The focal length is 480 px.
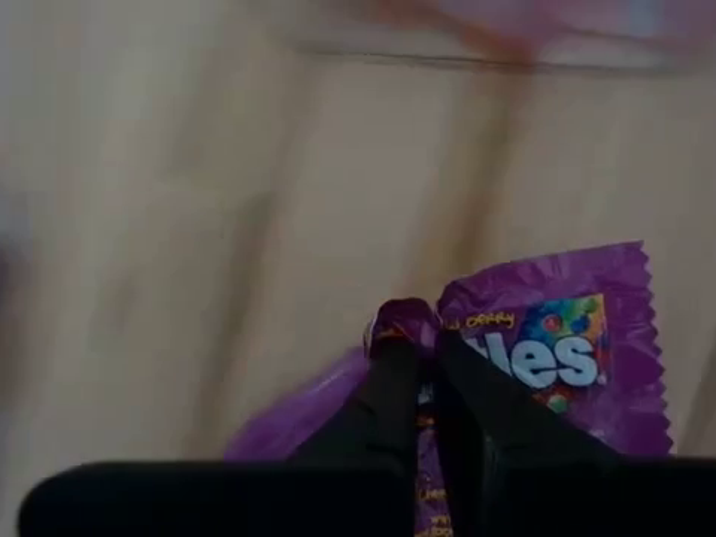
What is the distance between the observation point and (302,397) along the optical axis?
15.0 cm

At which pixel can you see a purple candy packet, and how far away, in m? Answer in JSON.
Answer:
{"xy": [561, 358], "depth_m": 0.108}

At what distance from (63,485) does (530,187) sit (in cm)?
13.2

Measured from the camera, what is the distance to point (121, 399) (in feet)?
0.52

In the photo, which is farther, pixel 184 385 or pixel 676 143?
pixel 184 385

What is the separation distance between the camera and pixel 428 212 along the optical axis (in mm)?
143

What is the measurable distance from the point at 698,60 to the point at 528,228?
0.214 feet

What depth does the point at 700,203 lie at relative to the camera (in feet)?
0.44

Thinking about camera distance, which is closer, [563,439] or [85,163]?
[563,439]

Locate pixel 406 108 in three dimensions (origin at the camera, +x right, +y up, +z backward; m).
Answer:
(0.014, 0.047, -0.142)

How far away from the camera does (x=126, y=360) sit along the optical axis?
0.16 metres

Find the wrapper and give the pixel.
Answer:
(403, 316)

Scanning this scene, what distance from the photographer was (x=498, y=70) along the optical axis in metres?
0.14

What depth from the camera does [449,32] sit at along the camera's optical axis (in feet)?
0.45

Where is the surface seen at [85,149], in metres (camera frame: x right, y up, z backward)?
(-0.087, 0.038, -0.156)

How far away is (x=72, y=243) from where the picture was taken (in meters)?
0.16

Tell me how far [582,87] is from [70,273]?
168mm

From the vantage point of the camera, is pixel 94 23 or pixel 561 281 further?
pixel 94 23

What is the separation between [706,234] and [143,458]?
0.18m
